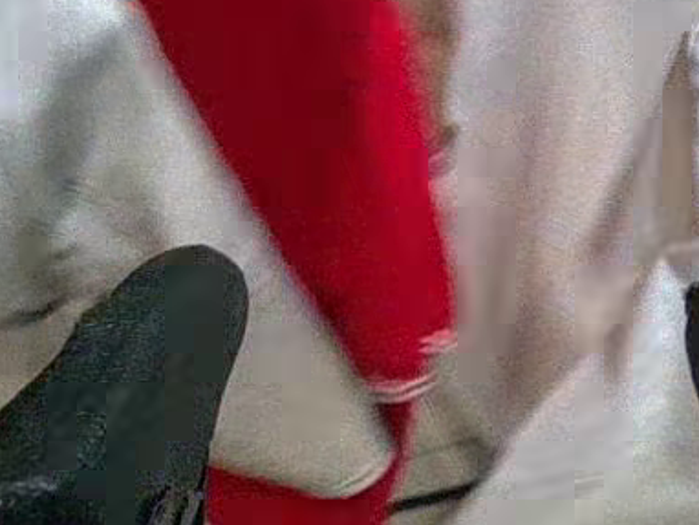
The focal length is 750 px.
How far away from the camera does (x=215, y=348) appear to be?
0.092 meters

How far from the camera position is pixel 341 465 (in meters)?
0.496

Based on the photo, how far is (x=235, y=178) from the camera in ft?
1.240

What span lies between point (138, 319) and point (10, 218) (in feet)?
1.054

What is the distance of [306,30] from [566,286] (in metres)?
0.412

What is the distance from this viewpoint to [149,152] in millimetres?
336

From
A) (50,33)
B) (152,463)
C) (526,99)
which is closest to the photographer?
(152,463)

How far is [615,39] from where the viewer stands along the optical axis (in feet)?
1.731

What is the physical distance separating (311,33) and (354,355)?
0.523 ft

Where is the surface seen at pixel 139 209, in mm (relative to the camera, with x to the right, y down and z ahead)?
(-95, -24, 344)

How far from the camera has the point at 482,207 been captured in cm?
66.1

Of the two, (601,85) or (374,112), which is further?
(601,85)

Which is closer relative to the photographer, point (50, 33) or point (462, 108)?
point (50, 33)

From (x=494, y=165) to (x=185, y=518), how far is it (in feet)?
1.901

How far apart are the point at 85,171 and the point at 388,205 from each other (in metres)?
0.138

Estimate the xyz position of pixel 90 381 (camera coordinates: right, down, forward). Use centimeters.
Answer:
(-2.3, 1.1, 6.9)

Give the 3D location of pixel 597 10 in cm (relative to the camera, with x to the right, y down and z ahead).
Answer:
(18.1, -18.5, 52.4)

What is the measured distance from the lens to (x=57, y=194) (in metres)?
0.355

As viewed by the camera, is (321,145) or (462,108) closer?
(321,145)

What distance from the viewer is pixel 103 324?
7.7 cm

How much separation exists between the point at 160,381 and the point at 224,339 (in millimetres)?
22

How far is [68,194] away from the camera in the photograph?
0.352 m

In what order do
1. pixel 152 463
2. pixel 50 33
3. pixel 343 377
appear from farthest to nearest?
pixel 343 377
pixel 50 33
pixel 152 463
